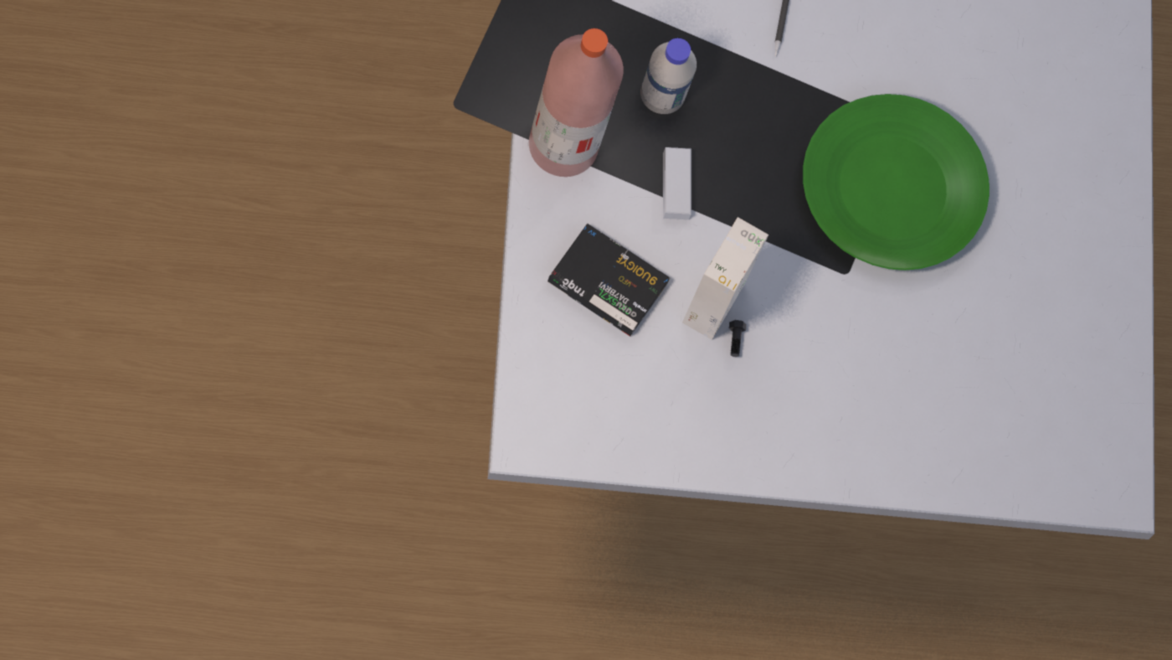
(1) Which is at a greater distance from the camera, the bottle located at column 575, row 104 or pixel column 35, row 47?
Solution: Pixel column 35, row 47
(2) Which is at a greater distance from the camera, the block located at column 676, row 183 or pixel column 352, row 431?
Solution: Pixel column 352, row 431
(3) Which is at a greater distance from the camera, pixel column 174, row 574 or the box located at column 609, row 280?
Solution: Pixel column 174, row 574
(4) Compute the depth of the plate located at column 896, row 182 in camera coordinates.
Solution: About 409 centimetres
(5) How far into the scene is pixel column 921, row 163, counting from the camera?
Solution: About 410 centimetres
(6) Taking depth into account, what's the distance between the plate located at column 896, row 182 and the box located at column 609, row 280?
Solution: About 40 centimetres
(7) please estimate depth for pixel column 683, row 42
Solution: About 397 centimetres
